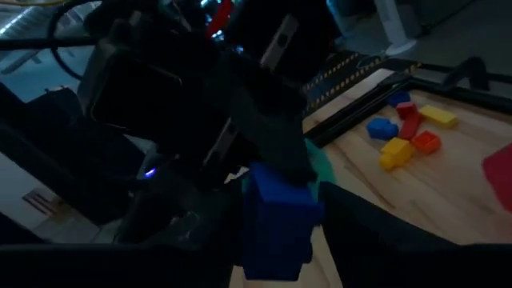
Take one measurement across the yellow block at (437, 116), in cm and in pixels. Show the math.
True size ≈ 7.1 cm
Edges: (419, 110), (456, 123)
Size in pixels = √((456 - 419)² + (123 - 110)²) = 39 px
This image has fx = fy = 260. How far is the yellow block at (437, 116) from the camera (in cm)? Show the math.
Distance from the camera = focal length × true size / size in pixels = 260 × 7.1 / 39 = 47.3 cm
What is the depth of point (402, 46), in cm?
266.8
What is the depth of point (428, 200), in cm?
38.2
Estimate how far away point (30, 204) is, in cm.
444.7
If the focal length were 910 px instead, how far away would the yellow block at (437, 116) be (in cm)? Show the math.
Distance from the camera = focal length × true size / size in pixels = 910 × 7.1 / 39 = 165.7 cm
